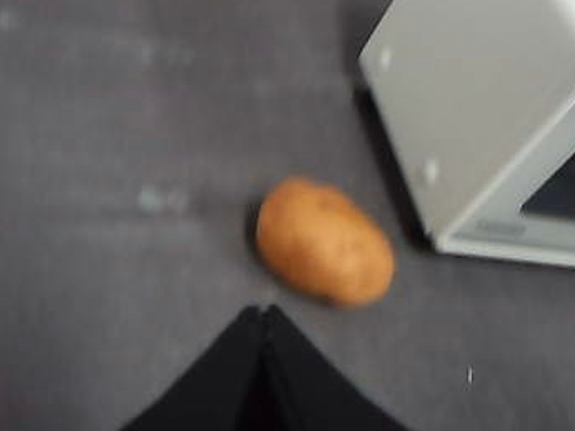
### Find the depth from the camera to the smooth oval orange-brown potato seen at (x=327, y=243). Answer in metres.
Estimated at 0.455 m.

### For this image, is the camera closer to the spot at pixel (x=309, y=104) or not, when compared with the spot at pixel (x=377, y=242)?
no

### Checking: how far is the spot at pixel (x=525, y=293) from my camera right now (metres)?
The depth is 0.570 m.

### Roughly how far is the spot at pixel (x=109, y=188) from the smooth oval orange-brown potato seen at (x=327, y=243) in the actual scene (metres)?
Approximately 0.141 m.

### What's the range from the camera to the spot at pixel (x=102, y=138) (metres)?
About 0.496 m.

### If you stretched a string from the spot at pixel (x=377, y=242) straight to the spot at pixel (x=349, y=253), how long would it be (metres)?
Best guess: 0.027 m.

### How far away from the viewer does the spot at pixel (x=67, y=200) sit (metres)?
About 0.452 m from the camera.

